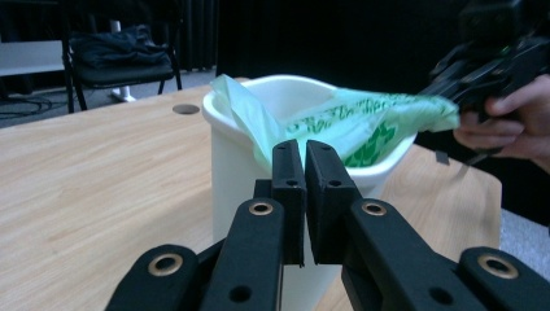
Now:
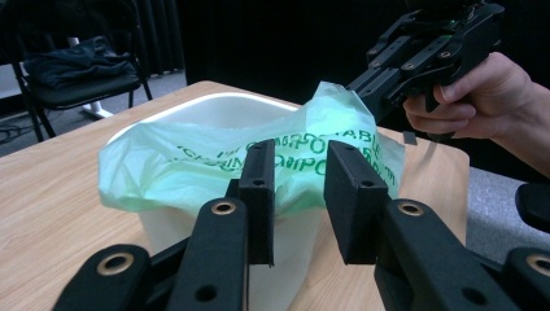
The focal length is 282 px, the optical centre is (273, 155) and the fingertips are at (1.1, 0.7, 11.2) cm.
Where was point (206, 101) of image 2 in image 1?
[278, 81]
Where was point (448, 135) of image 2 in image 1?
[494, 151]
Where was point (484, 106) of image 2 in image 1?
[531, 125]
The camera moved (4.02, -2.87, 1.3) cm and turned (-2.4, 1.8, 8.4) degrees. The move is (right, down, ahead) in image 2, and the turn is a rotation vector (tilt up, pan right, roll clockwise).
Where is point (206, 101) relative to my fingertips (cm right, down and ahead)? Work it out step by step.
Match in image 1: (278, 81)
Lens distortion: small
With the camera's turn undone = (278, 81) rotated by (2.4, -1.8, -8.4) degrees = (257, 69)
Shift in x = 257 - 206 = 51 px
Pixels from centre = 257 - 273 = -16 px
Depth = (focal length * move right - pixels from centre * move ahead) / shift = (282 * 4.02 - (-16) * 1.3) / 51 = (1133.64 - (-20.8)) / 51 = 1154.44 / 51 = 22.6 cm
Right of the camera = (x - centre x) * depth / focal length = (206 - 273) * 22.6 / 282 = -5.4 cm
Down from the camera = (y - centre y) * depth / focal length = (101 - 155) * 22.6 / 282 = -4.3 cm
From the fingertips = (right, down, depth) - fingertips = (-5.4, -4.3, 22.6) - (1.1, 0.7, 11.2) = (-6.5, -5.0, 11.4) cm
Between the fingers? no
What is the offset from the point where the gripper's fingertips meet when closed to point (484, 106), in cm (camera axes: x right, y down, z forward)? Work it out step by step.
Match in image 1: (531, 125)
Lens distortion: small
With the camera's turn undone = (531, 125) rotated by (2.4, -1.8, -8.4) degrees = (509, 78)
Shift in y = 78 - 106 = -28 px
Pixels from centre = 78 - 155 = -77 px
Depth = (focal length * move down - pixels from centre * move ahead) / shift = (282 * (-2.87) - (-77) * 1.3) / (-28) = (-809.34 - (-100.1)) / (-28) = -709.24 / (-28) = 25.3 cm
Right of the camera ≈ 19.1 cm
Down from the camera ≈ -4.4 cm
From the fingertips = (right, down, depth) - fingertips = (19.1, -4.4, 25.3) - (1.1, 0.7, 11.2) = (18.0, -5.1, 14.1) cm
Between the fingers? no
